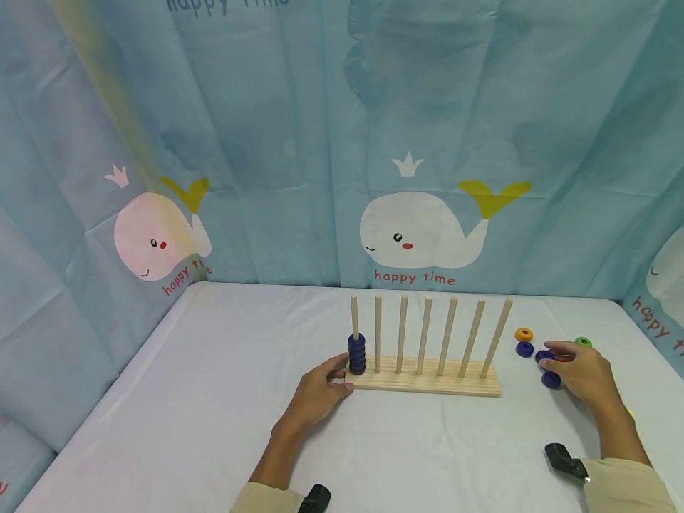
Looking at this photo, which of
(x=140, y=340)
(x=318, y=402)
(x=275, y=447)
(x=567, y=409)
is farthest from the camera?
(x=140, y=340)

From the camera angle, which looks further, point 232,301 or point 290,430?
point 232,301

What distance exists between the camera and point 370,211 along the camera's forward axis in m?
0.67

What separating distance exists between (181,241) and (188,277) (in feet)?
0.35

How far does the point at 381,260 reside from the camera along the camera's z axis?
74.8 centimetres

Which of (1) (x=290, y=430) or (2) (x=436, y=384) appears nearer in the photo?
(1) (x=290, y=430)

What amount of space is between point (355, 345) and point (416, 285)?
0.978 ft

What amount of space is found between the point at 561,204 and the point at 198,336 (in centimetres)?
75.9

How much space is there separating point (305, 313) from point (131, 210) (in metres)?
0.43

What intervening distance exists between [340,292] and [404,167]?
0.37 metres

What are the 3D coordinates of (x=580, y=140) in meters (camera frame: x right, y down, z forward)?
(0.377, -0.203, 0.534)

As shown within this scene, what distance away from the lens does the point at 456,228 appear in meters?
0.66

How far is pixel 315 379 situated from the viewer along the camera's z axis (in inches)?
20.65

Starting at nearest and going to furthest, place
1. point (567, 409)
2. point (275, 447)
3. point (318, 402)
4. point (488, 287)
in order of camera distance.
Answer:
1. point (275, 447)
2. point (318, 402)
3. point (567, 409)
4. point (488, 287)

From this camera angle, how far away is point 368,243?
2.375 ft

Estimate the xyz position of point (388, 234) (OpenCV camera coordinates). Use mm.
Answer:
(97, -50, 696)

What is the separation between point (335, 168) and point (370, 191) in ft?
0.28

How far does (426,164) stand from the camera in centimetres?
59.2

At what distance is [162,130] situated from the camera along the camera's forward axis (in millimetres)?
591

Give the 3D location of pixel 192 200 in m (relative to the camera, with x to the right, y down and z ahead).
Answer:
(-0.309, -0.129, 0.676)

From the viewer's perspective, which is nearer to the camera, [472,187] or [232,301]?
[472,187]

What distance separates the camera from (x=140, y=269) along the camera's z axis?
685mm

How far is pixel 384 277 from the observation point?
30.60 inches
